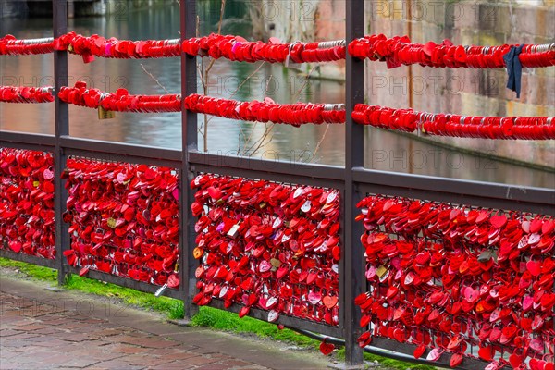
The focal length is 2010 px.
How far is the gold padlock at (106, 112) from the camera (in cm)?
1237.7
